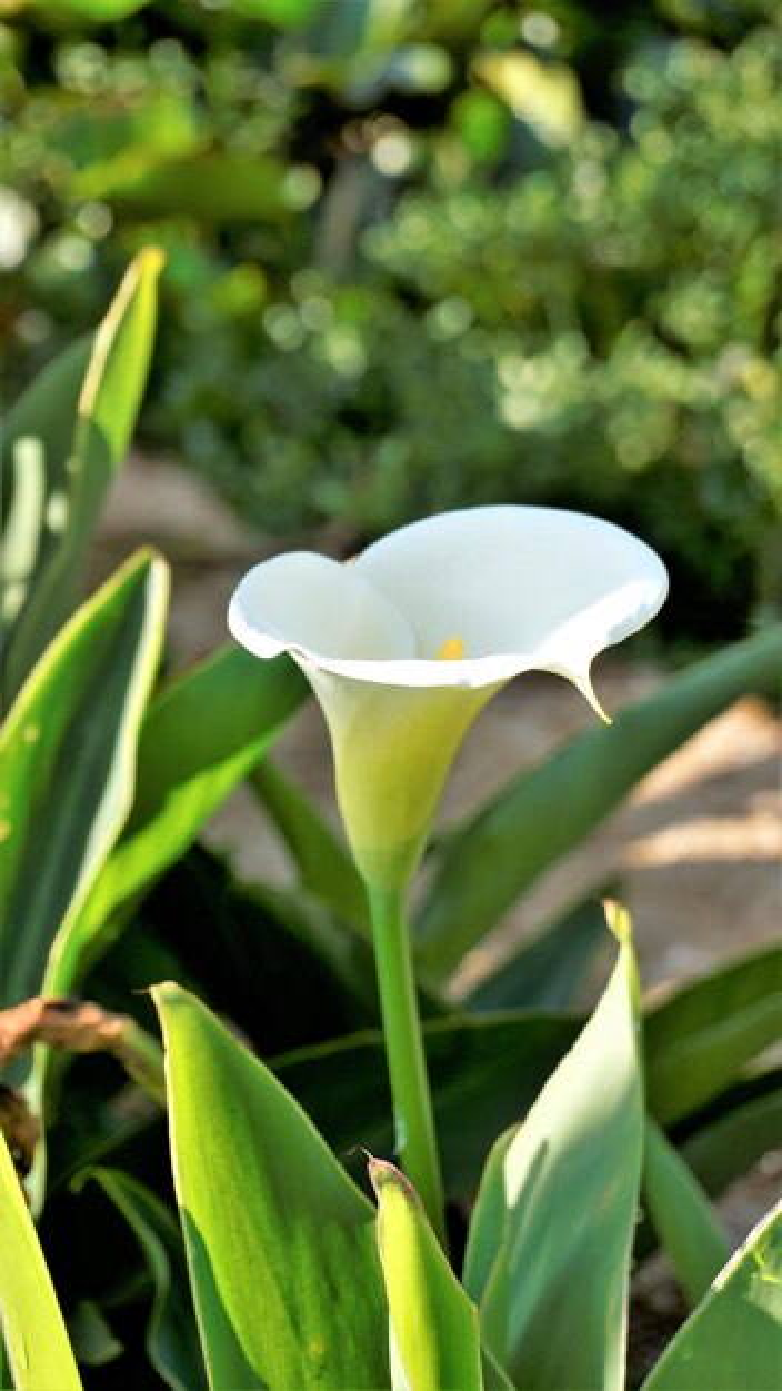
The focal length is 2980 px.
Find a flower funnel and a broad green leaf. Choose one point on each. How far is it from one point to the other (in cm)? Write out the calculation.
Flower funnel: pixel (438, 645), depth: about 76.4 cm
Broad green leaf: pixel (265, 1221), depth: about 69.5 cm
Offset in the image plane: about 14.1 cm
Depth offset = 76.4 - 69.5 = 6.9 cm
Distance = sqrt(offset in the image plane^2 + depth offset^2) = sqrt(14.1^2 + 6.9^2) = 15.7 cm
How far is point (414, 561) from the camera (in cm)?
76.8
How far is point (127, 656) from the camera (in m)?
0.869
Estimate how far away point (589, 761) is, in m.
0.971
